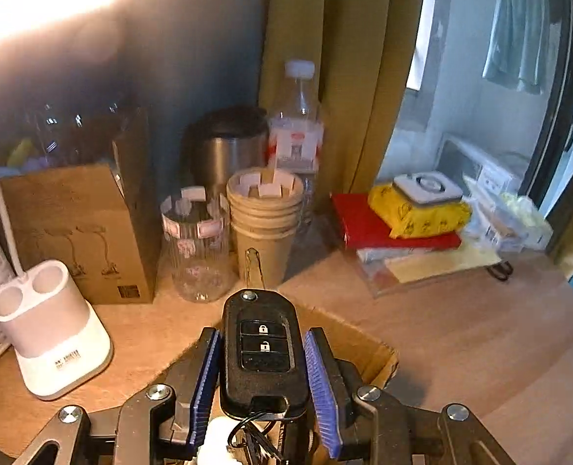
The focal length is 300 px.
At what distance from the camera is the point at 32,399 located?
0.567 ft

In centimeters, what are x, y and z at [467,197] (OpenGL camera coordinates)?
(31.7, 6.6, -46.2)

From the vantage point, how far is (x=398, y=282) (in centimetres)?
34.9

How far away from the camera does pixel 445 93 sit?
187.3 cm

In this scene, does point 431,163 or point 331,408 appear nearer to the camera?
point 331,408

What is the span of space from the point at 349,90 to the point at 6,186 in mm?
368

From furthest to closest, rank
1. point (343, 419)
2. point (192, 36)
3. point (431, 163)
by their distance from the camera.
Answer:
point (431, 163), point (192, 36), point (343, 419)

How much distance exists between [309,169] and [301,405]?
27.0 centimetres

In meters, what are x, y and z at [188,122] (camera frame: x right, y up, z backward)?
(-0.105, 0.122, -0.306)

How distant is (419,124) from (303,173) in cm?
208.1

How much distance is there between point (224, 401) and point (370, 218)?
13.10 inches

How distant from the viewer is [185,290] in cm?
29.1

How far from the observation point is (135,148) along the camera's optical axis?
242mm

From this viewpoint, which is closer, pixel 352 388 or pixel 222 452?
pixel 352 388

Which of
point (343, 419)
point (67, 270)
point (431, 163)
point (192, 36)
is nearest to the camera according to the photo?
point (343, 419)

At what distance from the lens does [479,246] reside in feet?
1.341

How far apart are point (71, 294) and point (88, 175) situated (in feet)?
0.385

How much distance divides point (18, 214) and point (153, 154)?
16.2 cm

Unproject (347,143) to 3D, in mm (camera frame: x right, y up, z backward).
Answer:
(83, 119, -389)

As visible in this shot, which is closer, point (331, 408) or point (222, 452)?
point (331, 408)

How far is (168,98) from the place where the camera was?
0.916 feet

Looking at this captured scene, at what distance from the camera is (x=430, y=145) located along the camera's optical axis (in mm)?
2124

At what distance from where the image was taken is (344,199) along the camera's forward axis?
0.420m
